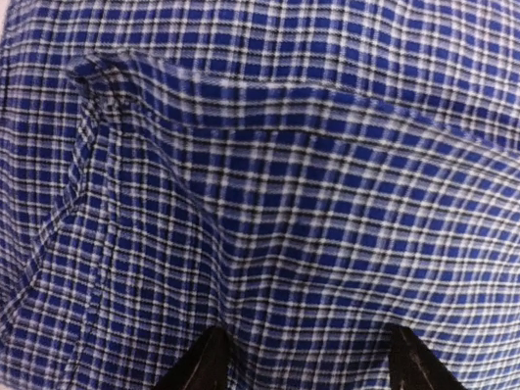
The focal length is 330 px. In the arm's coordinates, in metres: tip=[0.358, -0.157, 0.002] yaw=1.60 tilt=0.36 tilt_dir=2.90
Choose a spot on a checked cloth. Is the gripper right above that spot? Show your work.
Checked cloth: pixel (311, 188)
Spot straight below the gripper: (309, 342)
Gap right in the image ≈ 0.001 m
Gap up in the image ≈ 0.048 m
Image right, in the arm's axes = (cos(yaw), sin(yaw)) = (cos(1.60), sin(1.60)) = (-0.029, 1.000)
Image up, in the arm's axes = (-sin(yaw), cos(yaw)) = (-1.000, -0.029)
Move = gap right * image right + gap up * image up = 0.001 * (-0.029, 1.000) + 0.048 * (-1.000, -0.029) = (-0.048, 0.000) m
New position = tip + move = (0.358, -0.157) + (-0.048, 0.000) = (0.310, -0.157) m
Distance to move = sqrt((-0.048)^2 + 0.000^2) = 0.048 m
Lined up (within 0.02 m)? 0.048 >= 0.02, so no
